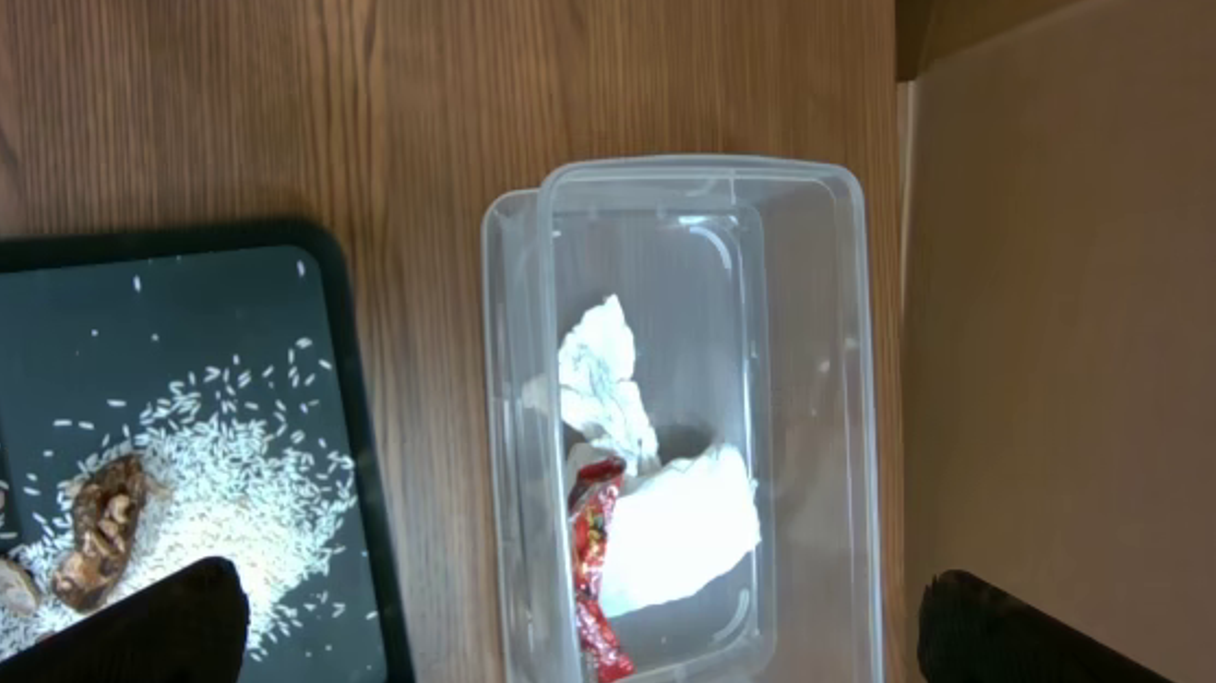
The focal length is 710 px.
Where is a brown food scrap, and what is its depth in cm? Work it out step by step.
Location: (112, 492)
Edge pixels: (84, 609), (116, 459)
Apparent size = √((116 - 84)² + (609 - 459)²) = 153 px
True size ≈ 7.0 cm
Distance = focal length · true size / apparent size = 710 · 7.0 / 153 = 32.5 cm
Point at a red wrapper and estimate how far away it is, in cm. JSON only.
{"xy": [601, 476], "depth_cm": 37.8}
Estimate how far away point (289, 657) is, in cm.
36.8
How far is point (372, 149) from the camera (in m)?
0.38
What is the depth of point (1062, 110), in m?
0.47
